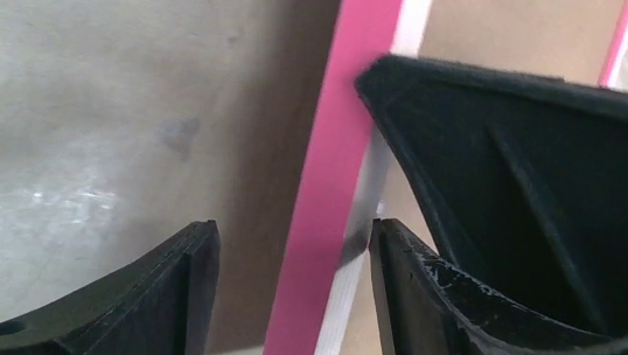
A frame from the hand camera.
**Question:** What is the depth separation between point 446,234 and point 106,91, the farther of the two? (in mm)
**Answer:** about 51 mm

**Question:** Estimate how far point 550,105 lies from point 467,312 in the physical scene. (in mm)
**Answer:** about 48 mm

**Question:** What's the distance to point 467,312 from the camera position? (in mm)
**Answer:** about 80 mm

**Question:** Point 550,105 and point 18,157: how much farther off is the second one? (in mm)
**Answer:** about 58 mm

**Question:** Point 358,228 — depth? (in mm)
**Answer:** about 146 mm

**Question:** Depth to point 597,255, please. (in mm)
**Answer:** about 98 mm

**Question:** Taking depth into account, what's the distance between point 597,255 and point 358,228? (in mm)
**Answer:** about 64 mm

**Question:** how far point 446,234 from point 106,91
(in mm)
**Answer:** about 120 mm

